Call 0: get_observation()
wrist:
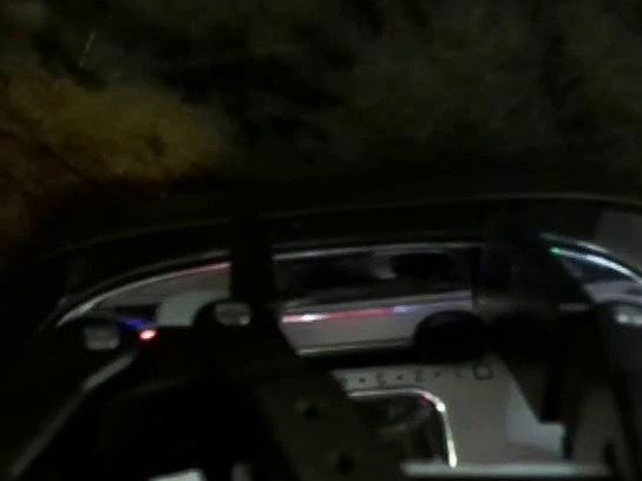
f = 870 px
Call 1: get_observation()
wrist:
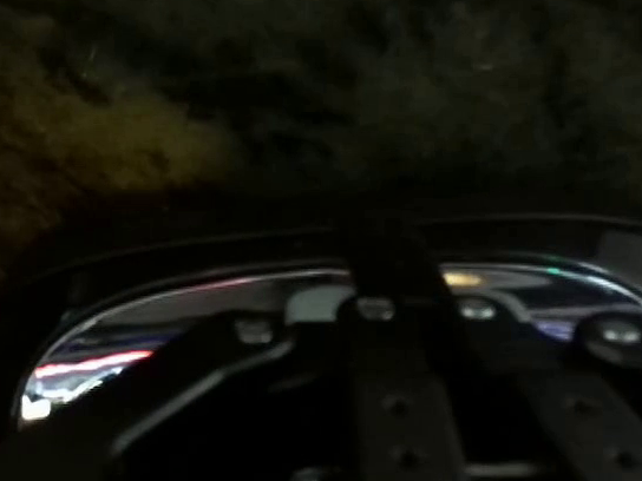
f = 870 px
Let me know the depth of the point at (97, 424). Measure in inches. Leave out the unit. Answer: 4.0
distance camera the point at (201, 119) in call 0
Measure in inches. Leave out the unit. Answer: 7.8
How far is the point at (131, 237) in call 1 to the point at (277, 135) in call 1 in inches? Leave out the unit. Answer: 1.6
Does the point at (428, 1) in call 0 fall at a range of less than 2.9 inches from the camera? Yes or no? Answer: No
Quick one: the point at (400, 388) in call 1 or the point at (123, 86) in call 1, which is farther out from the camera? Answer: point at (123, 86) in call 1
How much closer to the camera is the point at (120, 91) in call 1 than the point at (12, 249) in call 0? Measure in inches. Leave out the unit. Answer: 1.3
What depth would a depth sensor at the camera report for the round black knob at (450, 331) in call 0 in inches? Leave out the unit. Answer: 7.1
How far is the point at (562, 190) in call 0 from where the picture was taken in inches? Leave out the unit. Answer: 7.8
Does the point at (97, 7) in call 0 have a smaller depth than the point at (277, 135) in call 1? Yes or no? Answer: Yes
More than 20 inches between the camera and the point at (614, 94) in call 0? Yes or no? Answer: No
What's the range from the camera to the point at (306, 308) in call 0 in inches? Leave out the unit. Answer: 7.1
